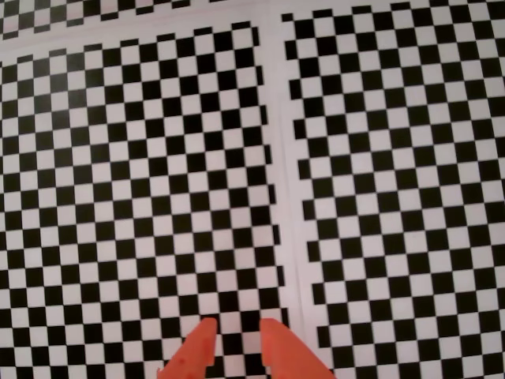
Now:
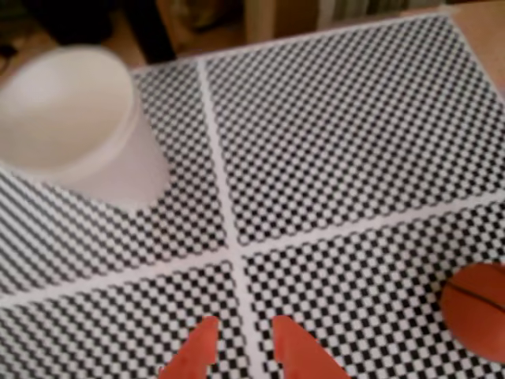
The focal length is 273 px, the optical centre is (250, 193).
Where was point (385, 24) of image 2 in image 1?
out of view
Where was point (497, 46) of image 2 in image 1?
out of view
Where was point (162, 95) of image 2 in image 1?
out of view
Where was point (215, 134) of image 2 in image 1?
out of view
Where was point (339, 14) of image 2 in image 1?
out of view
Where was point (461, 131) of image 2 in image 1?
out of view
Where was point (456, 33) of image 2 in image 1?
out of view
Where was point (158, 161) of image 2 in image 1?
out of view
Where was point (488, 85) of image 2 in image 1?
out of view
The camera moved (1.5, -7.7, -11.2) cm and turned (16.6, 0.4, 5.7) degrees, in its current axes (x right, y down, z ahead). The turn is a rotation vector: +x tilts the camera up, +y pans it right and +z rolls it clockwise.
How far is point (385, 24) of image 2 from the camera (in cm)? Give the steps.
Match in image 1: out of view, so can't triangulate
Depth by eye ≈ 31.9 cm
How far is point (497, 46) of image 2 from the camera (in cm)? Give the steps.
Match in image 1: out of view, so can't triangulate
Depth by eye ≈ 31.3 cm
